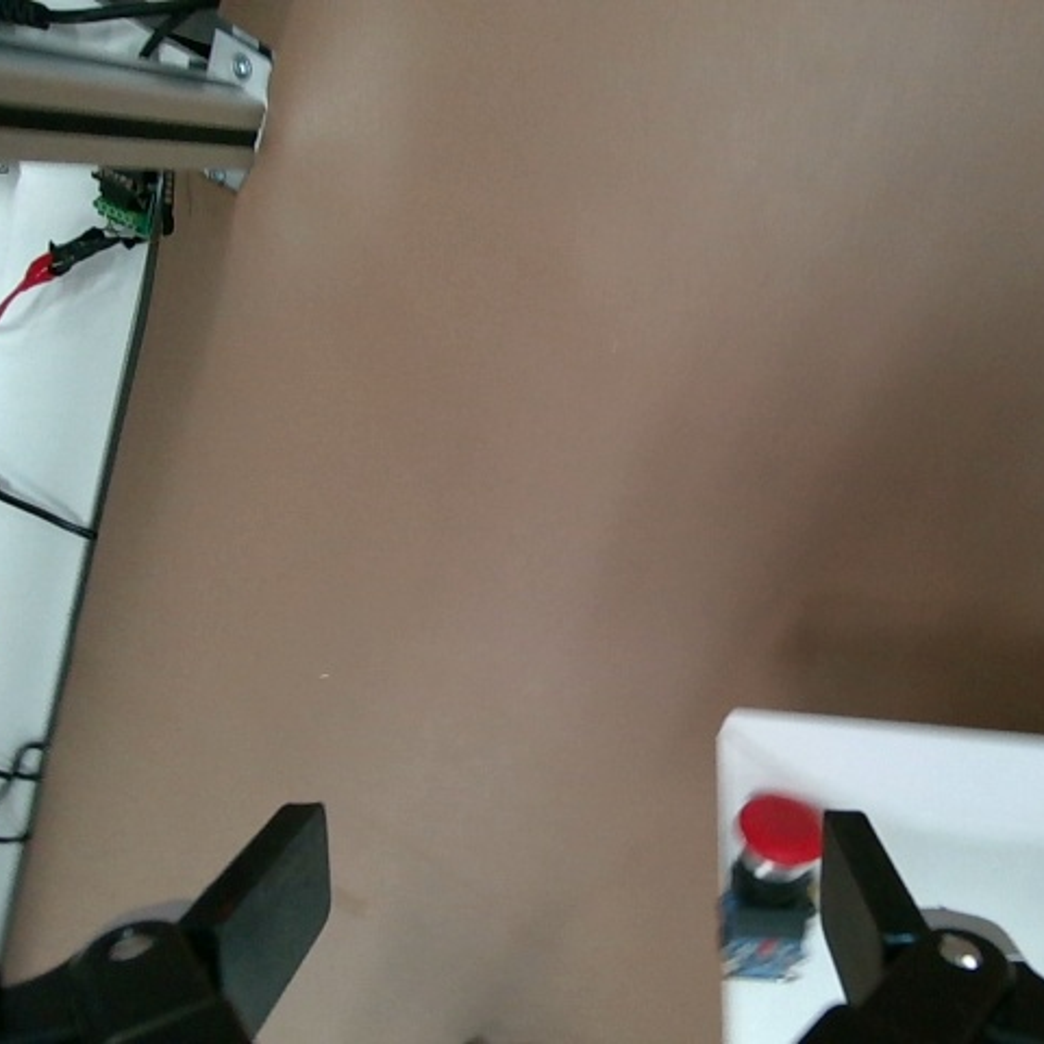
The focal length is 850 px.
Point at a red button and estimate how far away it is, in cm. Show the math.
Location: (779, 827)
Edges: (780, 797), (780, 862)
Apparent size = 862 − 797 = 65 px
Real size ≈ 2.5 cm
Depth = focal length × real size ÷ apparent size = 850 × 2.5 ÷ 65 = 32.7 cm
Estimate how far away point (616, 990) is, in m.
0.63
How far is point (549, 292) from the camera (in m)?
0.46
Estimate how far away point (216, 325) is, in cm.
51.9
